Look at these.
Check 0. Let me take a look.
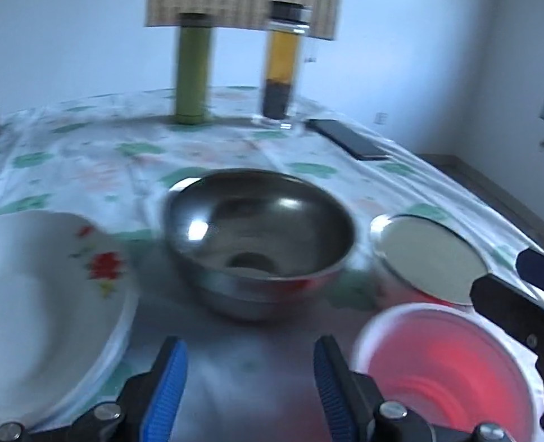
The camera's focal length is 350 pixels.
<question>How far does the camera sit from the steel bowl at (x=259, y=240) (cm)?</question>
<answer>Approximately 24.9 cm.</answer>
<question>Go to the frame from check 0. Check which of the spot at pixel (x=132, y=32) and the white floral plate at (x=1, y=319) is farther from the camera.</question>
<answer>My answer is the spot at pixel (x=132, y=32).</answer>
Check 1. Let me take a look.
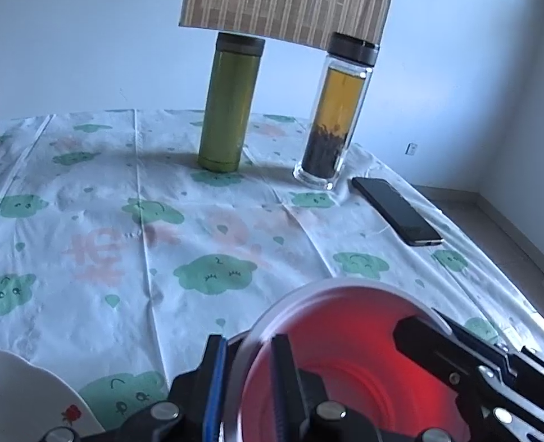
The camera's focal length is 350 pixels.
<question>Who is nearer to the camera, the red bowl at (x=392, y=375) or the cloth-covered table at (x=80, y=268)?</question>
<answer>Pretty sure it's the red bowl.</answer>
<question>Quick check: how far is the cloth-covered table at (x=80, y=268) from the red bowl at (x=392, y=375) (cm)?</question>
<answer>approx 24.5 cm</answer>
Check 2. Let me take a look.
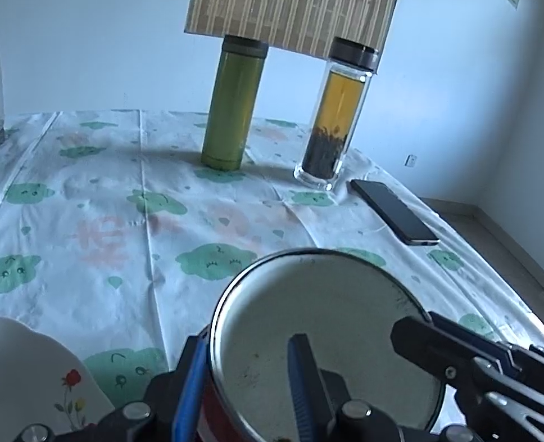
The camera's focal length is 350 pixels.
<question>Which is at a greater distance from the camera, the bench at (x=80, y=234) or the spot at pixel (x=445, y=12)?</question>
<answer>The farther one is the spot at pixel (x=445, y=12).</answer>
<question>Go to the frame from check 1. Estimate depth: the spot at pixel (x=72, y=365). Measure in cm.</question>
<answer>Its depth is about 17.9 cm.</answer>
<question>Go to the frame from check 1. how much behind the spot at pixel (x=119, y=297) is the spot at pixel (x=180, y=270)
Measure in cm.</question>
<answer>By about 4.1 cm.</answer>
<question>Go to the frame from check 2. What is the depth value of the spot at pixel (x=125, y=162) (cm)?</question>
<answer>Roughly 41.5 cm from the viewpoint.</answer>
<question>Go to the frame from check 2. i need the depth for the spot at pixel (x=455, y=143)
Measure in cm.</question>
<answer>I'd estimate 247.9 cm.</answer>
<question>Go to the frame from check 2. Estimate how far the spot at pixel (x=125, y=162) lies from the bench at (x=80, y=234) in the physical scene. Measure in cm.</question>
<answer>roughly 16.6 cm</answer>
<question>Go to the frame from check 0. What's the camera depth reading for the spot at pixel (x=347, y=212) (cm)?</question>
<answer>It's roughly 23.1 cm from the lens.</answer>
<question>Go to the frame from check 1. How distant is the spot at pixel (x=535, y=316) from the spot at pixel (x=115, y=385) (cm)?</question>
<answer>It comes to 48.4 cm.</answer>
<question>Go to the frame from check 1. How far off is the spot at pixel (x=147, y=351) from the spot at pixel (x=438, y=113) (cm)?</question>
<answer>It's about 263.6 cm.</answer>
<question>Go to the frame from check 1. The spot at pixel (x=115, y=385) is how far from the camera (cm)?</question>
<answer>17.5 cm, roughly.</answer>
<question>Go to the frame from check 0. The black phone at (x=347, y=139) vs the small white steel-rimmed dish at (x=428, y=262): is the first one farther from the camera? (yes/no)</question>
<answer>yes</answer>
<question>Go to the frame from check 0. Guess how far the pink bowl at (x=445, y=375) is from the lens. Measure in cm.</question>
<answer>About 17.8 cm.</answer>
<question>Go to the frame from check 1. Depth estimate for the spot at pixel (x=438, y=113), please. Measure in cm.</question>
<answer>Its depth is about 228.7 cm.</answer>
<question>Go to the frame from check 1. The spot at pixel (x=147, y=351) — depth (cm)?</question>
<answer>The depth is 20.6 cm.</answer>
